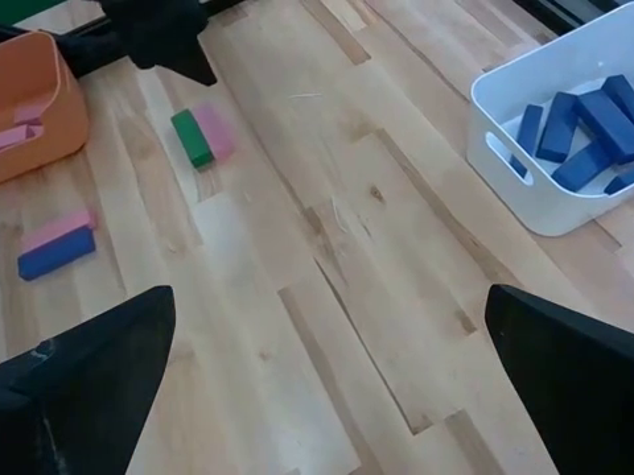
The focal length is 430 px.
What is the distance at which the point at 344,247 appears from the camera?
400 millimetres

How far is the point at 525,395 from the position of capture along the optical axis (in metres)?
0.095

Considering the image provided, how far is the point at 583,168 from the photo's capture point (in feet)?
1.262

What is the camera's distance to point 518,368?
0.097 metres

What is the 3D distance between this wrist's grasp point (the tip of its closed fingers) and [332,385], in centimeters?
25.7

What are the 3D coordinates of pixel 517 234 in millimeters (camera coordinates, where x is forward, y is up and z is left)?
(385, 3, -176)

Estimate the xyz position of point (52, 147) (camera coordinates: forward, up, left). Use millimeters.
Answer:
(468, 102, 298)

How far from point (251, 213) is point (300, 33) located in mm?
262

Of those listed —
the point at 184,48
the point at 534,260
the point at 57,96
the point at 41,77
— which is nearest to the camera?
the point at 184,48

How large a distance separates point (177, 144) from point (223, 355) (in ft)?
0.821

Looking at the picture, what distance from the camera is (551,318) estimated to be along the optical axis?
0.286ft

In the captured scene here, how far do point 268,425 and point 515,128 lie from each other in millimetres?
355

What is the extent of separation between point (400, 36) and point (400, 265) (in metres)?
0.297

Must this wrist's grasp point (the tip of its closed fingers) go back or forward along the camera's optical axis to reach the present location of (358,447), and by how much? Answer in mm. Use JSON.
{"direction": "forward", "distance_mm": 214}

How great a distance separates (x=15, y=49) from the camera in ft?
1.590

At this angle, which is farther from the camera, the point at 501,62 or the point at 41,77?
the point at 41,77

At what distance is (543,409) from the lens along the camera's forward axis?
0.295ft

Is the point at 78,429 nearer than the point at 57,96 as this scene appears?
Yes

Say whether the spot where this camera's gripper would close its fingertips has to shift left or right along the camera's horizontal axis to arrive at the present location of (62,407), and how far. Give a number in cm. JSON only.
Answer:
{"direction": "left", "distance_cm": 4.4}

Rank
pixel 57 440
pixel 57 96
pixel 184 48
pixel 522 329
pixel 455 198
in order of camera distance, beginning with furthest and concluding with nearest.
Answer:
pixel 57 96 > pixel 455 198 > pixel 184 48 > pixel 522 329 > pixel 57 440

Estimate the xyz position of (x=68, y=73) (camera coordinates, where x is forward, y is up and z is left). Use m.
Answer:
(0.480, 0.190, 0.288)

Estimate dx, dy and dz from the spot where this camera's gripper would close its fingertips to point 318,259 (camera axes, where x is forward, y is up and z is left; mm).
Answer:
(288, -2, 5)

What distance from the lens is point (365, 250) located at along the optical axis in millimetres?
396

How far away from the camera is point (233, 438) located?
13.25 inches

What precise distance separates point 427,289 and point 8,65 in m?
0.544

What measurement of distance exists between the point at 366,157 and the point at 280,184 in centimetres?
9.2
